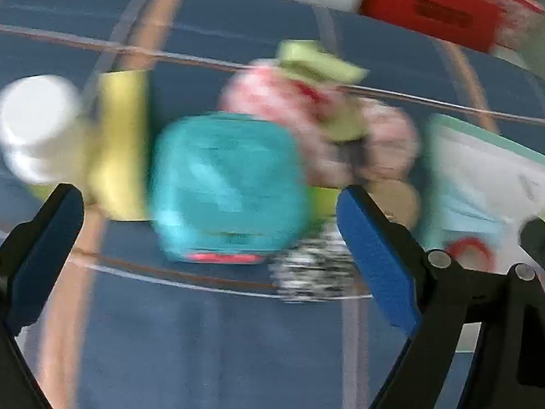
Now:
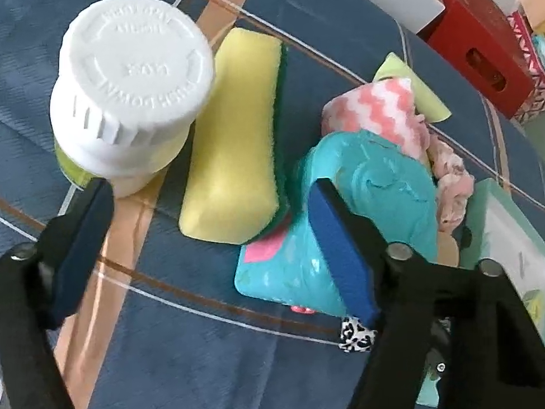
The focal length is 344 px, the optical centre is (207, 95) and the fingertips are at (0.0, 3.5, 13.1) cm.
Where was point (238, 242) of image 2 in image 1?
[142, 214]
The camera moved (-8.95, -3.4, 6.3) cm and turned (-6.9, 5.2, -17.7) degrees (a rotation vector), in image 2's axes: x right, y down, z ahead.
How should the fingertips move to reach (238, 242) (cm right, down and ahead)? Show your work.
Same point in image 1: (142, 214)
Lens distortion: small
Without the rotation = (142, 214) rotated by (6.9, -5.2, 17.7) degrees = (85, 143)
Parallax in x = 85 - 238 = -153 px
Pixels from centre = 85 - 207 = -122 px
Depth = (focal length × move right - pixels from centre × move ahead) / parallax = (344 × (-8.95) - (-122) × 6.3) / (-153) = (-3078.8 - (-768.6)) / (-153) = -2310.2 / (-153) = 15.1 cm
Right of the camera ≈ 1.4 cm
Down from the camera ≈ 6.9 cm
Offset = (right, down, depth) - fingertips = (1.4, 6.9, 15.1) - (0.0, 3.5, 13.1) = (1.4, 3.4, 2.0) cm
Is that point where the fingertips would close? no
